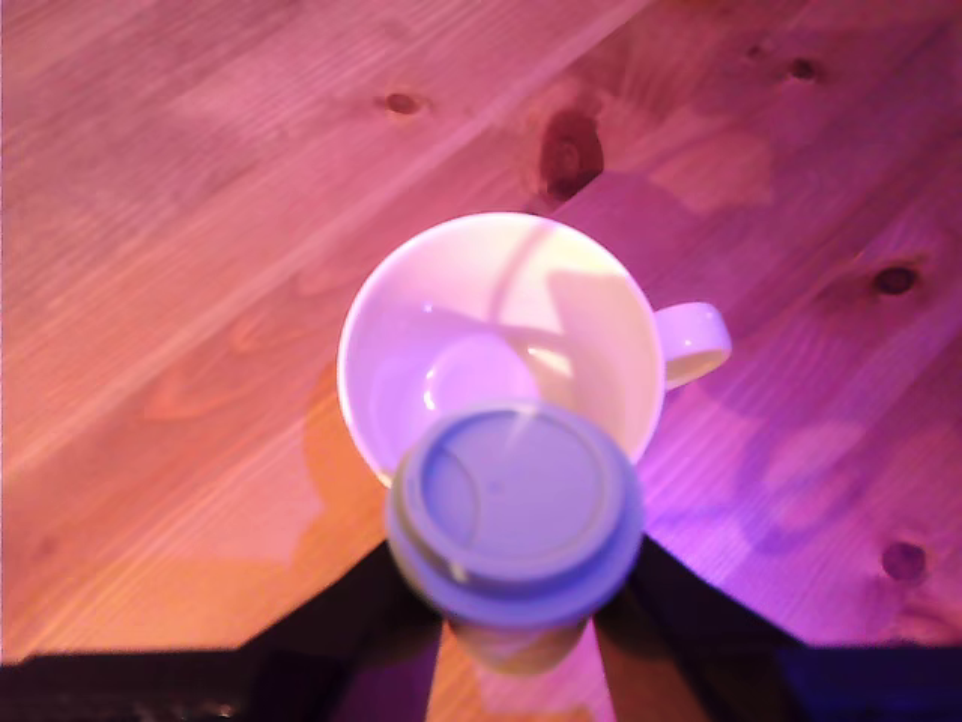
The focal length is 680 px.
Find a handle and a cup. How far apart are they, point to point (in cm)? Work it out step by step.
Handle: pixel (696, 342), depth ≈ 17.9 cm
Cup: pixel (505, 307), depth ≈ 20.3 cm
Gap in the image plane ≈ 5.0 cm
Depth gap = 20.3 − 17.9 = 2.4 cm
Total distance = √(gap in the image plane² + depth gap²) = √(5.0² + 2.4²) = 5.5 cm
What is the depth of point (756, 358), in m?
0.249
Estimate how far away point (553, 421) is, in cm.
8.9
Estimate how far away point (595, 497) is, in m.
0.083
